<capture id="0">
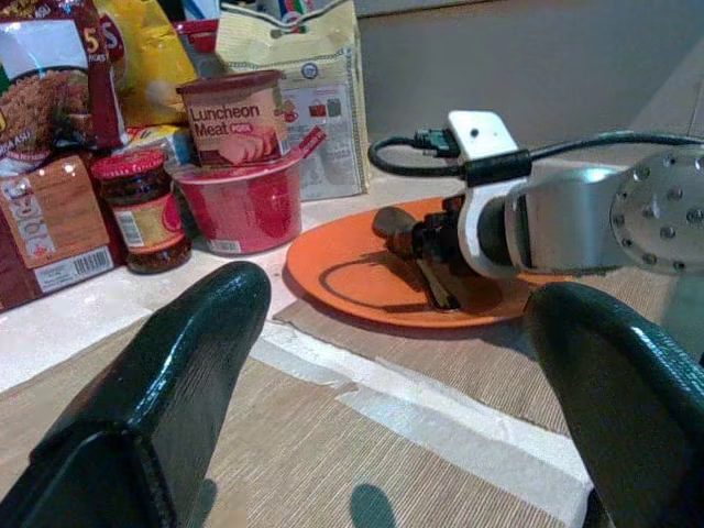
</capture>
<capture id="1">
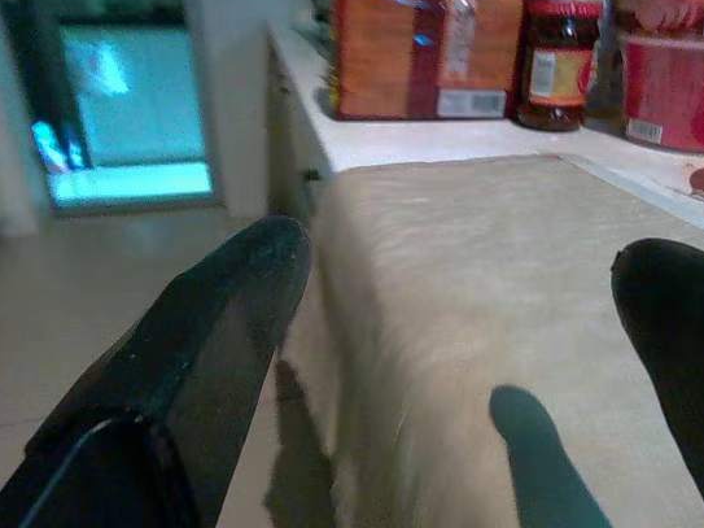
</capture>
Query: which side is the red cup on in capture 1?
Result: right
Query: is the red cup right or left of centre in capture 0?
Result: left
